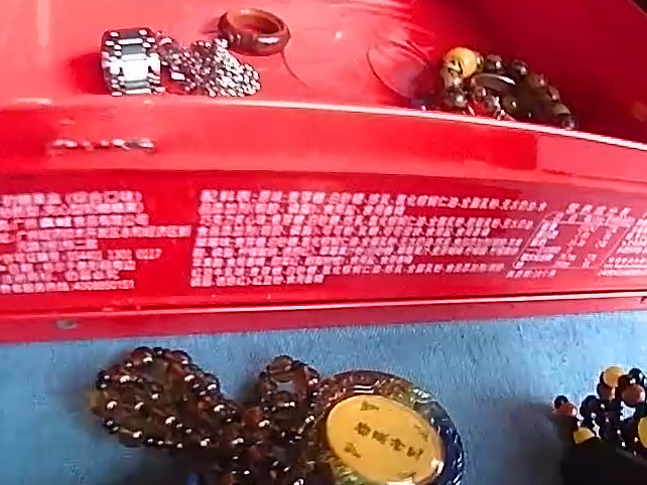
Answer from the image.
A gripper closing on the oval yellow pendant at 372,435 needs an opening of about 2.7 centimeters.
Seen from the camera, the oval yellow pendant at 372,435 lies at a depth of 12.9 centimeters.
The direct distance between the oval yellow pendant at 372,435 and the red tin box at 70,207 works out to 7.7 centimeters.
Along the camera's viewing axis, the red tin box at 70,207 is 10.6 centimeters out.
